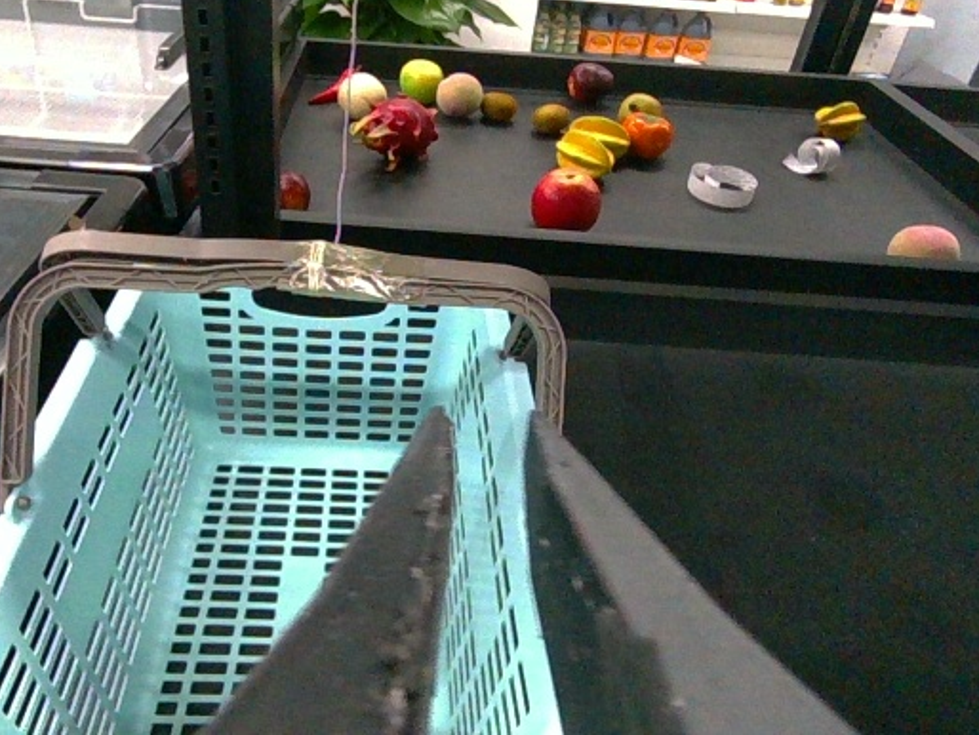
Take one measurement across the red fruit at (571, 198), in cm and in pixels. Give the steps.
Physical span ≈ 9.4 cm
Edge pixels: (532, 198), (600, 198)
Span in pixels = 600 − 532 = 68 px
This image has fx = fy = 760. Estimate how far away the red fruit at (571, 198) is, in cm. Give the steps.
Depth = focal length × physical span / span in pixels = 760 × 9.4 / 68 = 105.1 cm
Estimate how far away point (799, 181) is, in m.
1.308
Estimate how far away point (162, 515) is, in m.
0.569
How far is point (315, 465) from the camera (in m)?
0.676
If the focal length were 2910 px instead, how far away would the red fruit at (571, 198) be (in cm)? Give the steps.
Depth = focal length × physical span / span in pixels = 2910 × 9.4 / 68 = 402.3 cm
